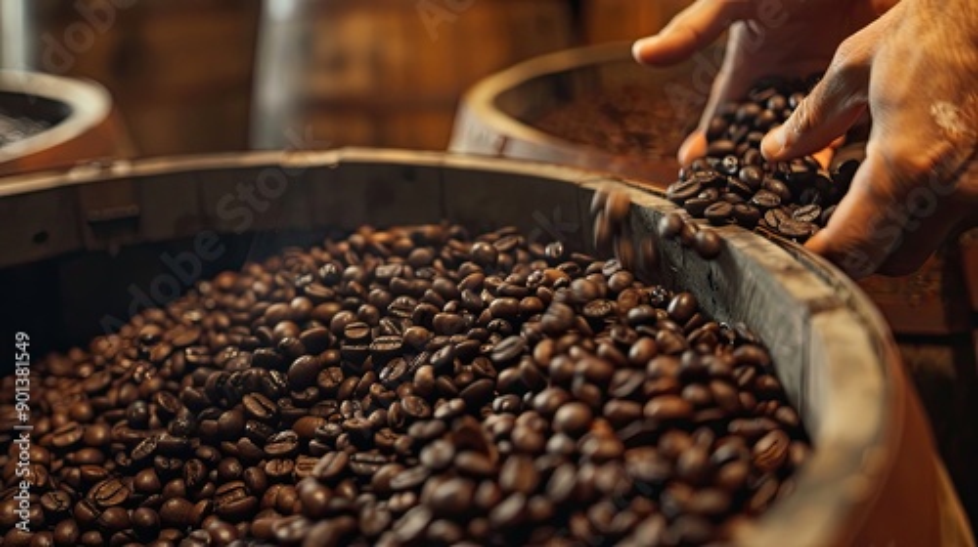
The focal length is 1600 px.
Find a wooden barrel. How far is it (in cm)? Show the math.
Location: (587, 112)
Edge pixels: (456, 118), (705, 102)
Apparent size = sqrt((705 - 456)^2 + (118 - 102)^2) = 250 px
True size: about 17.0 cm
Depth = focal length * true size / apparent size = 1600 * 17.0 / 250 = 108.8 cm
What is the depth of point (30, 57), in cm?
135.6
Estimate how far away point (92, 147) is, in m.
0.953
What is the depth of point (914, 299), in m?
0.800
